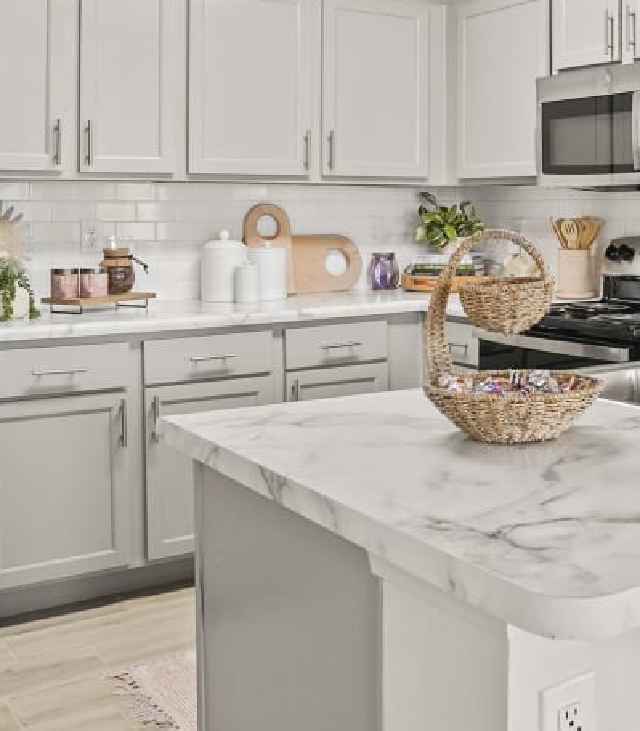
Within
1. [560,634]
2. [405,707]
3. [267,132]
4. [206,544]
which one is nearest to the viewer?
[560,634]

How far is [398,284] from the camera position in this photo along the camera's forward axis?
4.65 metres

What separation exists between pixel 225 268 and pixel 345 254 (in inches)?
28.5

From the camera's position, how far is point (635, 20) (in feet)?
11.6

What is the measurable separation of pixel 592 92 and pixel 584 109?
0.24 ft

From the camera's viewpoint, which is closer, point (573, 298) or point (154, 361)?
point (154, 361)

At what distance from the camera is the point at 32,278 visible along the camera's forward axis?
3.80 metres

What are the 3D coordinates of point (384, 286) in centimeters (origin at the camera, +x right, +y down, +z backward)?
(29, -36, -458)

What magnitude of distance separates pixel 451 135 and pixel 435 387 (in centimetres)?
308

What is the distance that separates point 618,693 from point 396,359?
9.22 feet

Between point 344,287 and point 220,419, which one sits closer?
point 220,419

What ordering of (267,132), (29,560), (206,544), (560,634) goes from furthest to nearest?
(267,132) → (29,560) → (206,544) → (560,634)

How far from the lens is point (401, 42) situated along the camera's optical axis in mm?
4205

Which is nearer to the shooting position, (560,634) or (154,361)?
(560,634)

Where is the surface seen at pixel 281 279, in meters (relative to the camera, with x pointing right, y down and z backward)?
(-0.16, -0.35, -4.11)

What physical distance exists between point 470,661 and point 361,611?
23 cm

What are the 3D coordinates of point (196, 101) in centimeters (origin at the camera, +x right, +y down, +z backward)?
(-46, -99, -373)

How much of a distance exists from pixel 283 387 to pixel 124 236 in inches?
35.9

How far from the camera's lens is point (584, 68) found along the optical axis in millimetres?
3742

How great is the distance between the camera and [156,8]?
361 centimetres

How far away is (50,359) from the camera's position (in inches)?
128

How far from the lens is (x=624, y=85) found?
353cm

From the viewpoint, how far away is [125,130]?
3.60 m
